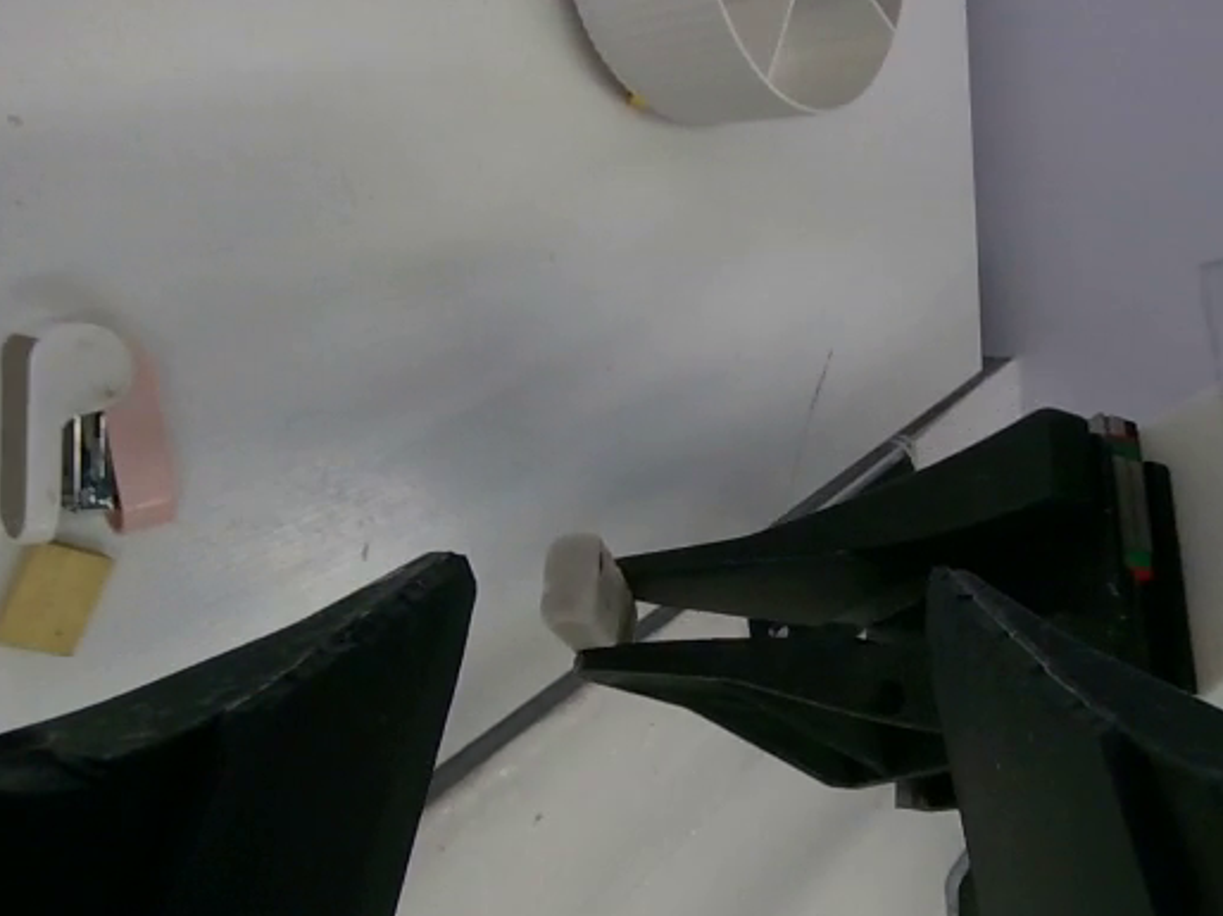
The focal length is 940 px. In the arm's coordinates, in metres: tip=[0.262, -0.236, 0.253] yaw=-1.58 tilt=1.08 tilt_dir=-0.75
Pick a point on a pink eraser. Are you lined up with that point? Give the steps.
Pink eraser: at (136, 419)
Where the gripper would land, going straight down: (156, 449)
Offset right in the image ~ -0.005 m
Offset up in the image ~ 0.010 m
Image right, in the arm's axes = (cos(yaw), sin(yaw)) = (cos(-1.58), sin(-1.58)) = (-0.009, -1.000)
Image up, in the arm's axes = (-sin(yaw), cos(yaw)) = (1.000, -0.009)
Move = offset right * image right + offset up * image up = -0.005 * (-0.009, -1.000) + 0.010 * (1.000, -0.009) = (0.010, 0.005) m
Goal = tip + move = (0.262, -0.236) + (0.010, 0.005) = (0.272, -0.231) m
Distance to move = sqrt(0.010**2 + 0.005**2) = 0.011 m
Lined up (within 0.02 m)? 0.011 < 0.02, so yes
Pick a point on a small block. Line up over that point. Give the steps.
Small block: at (60, 579)
Where the gripper would land, going straight down: (156, 449)
Offset right in the image ~ -0.025 m
Offset up in the image ~ -0.038 m
Image right, in the arm's axes = (cos(yaw), sin(yaw)) = (cos(-1.58), sin(-1.58)) = (-0.009, -1.000)
Image up, in the arm's axes = (-sin(yaw), cos(yaw)) = (1.000, -0.009)
Move = offset right * image right + offset up * image up = -0.025 * (-0.009, -1.000) + (-0.038) * (1.000, -0.009) = (-0.038, 0.025) m
Goal = tip + move = (0.262, -0.236) + (-0.038, 0.025) = (0.224, -0.211) m
Distance to move = sqrt((-0.038)**2 + 0.025**2) = 0.045 m
Lined up before the move (within 0.02 m)? 0.045 >= 0.02, so no
